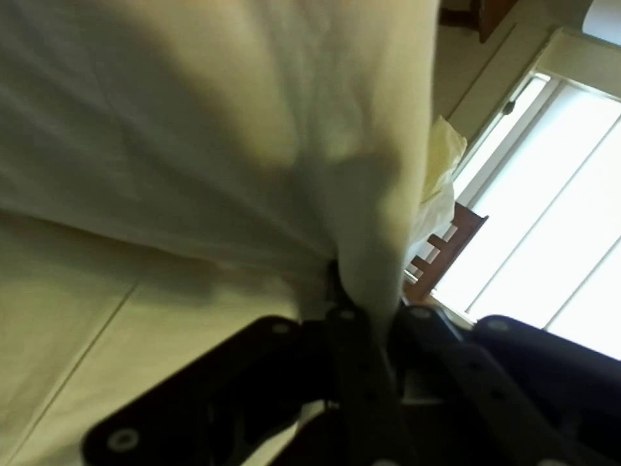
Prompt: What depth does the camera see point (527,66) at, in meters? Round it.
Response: Maybe 1.88 meters.

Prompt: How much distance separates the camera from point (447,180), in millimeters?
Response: About 1376 millimeters.

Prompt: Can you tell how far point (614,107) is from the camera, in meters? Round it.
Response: About 1.84 meters from the camera.

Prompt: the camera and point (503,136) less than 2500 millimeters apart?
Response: Yes

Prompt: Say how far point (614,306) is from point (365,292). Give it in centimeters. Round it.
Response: Roughly 201 centimeters in a straight line.

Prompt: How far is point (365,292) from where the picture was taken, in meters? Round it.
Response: Depth: 0.14 meters.

